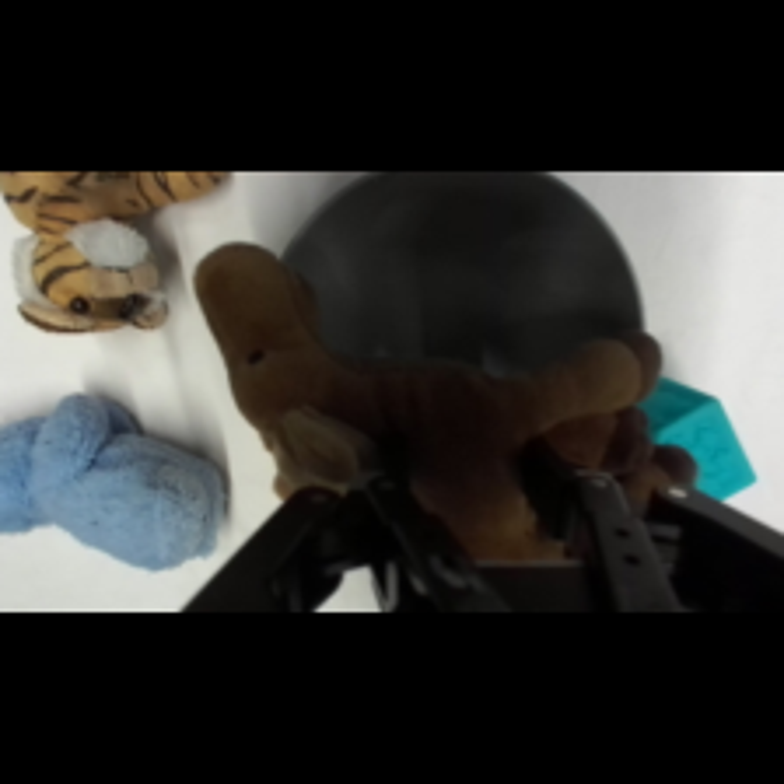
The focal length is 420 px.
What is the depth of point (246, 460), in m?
0.269
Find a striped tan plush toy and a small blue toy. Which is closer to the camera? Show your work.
Striped tan plush toy: at (82, 267), depth ≈ 18.7 cm
Small blue toy: at (89, 470), depth ≈ 21.1 cm
Depths: 18.7 < 21.1
Closer: striped tan plush toy
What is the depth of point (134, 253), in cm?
19.7
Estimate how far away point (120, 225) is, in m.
0.195
